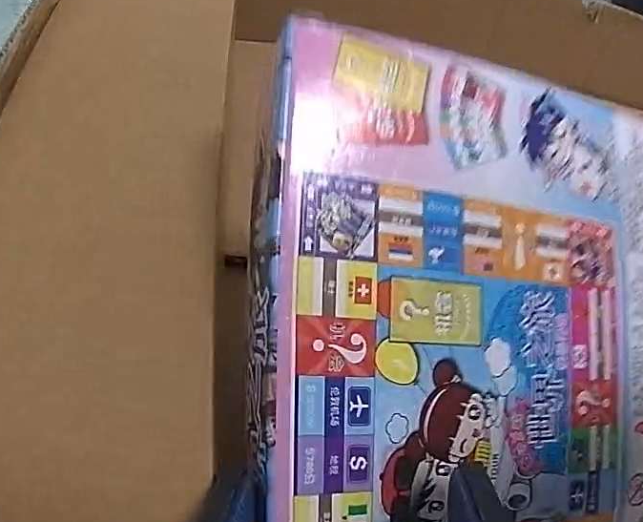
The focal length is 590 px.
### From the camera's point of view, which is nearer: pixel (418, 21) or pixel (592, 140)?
pixel (592, 140)

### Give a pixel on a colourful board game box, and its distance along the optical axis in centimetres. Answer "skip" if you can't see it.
(449, 334), 13 centimetres

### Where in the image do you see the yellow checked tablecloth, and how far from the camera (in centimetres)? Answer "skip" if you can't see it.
skip

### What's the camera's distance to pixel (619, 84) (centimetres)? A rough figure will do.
36 centimetres

